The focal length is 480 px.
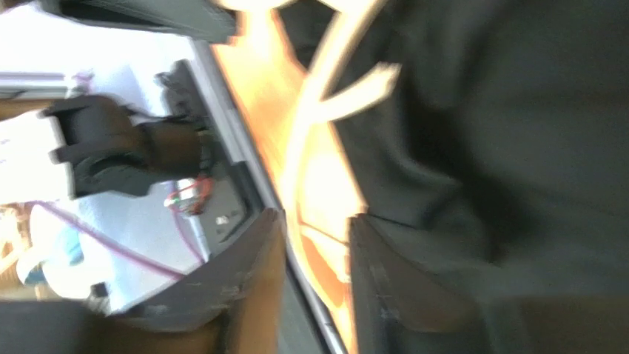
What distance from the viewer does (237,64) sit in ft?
1.487

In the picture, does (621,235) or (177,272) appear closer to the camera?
(621,235)

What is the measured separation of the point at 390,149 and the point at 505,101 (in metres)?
0.067

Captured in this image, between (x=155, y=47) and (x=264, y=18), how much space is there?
9.03 inches

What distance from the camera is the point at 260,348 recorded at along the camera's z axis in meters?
0.103

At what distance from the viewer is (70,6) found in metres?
0.211

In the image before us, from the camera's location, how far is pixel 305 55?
30.9cm

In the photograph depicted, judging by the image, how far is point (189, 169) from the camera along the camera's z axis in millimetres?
484

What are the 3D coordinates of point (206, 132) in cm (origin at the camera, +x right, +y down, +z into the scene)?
(-11.2, -4.6, 49.5)

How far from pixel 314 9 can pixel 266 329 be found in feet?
0.746

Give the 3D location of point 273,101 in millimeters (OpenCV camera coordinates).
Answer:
(-36, -66, 418)

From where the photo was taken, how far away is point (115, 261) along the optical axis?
2.625ft

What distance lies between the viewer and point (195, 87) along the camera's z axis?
1.673 feet

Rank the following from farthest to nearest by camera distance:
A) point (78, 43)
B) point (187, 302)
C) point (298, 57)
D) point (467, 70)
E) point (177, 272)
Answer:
point (78, 43) > point (177, 272) > point (298, 57) > point (467, 70) > point (187, 302)

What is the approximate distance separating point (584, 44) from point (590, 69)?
0.036ft

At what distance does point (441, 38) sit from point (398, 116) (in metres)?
0.047

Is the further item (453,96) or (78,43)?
(78,43)

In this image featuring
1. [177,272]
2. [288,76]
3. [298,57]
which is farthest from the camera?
[177,272]

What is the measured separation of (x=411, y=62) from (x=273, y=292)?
0.167 metres

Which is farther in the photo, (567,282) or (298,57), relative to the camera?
(298,57)

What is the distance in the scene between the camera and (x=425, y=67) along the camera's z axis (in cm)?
24.9

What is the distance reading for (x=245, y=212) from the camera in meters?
0.464

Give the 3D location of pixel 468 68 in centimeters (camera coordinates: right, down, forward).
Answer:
(7.8, -5.5, 24.0)
